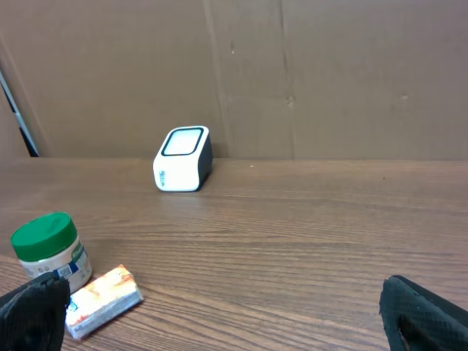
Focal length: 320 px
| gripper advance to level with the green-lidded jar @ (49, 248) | 205 millimeters |
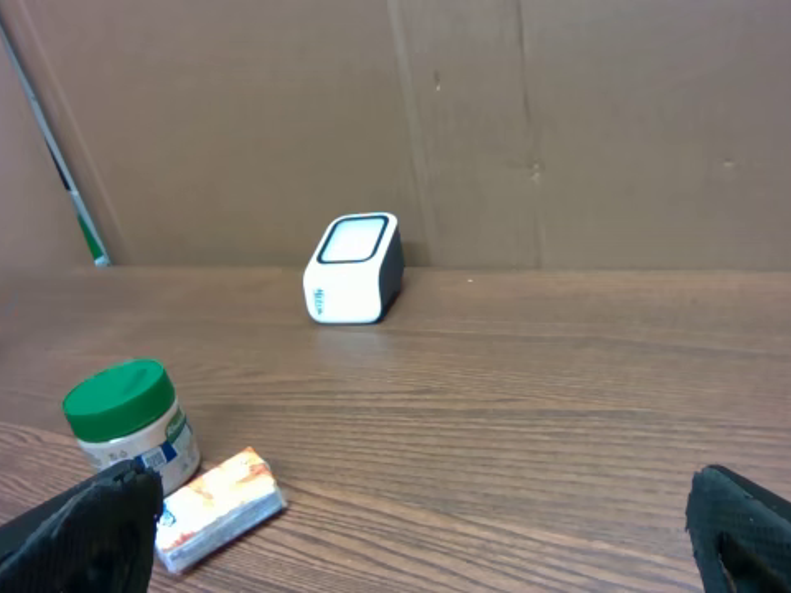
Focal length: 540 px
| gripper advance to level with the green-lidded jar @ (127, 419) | 205 millimeters |
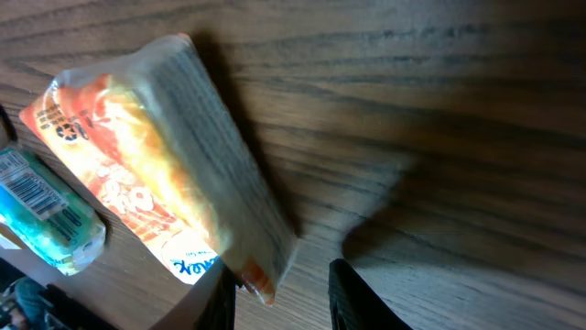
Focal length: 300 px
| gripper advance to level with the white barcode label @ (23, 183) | 77 millimeters |
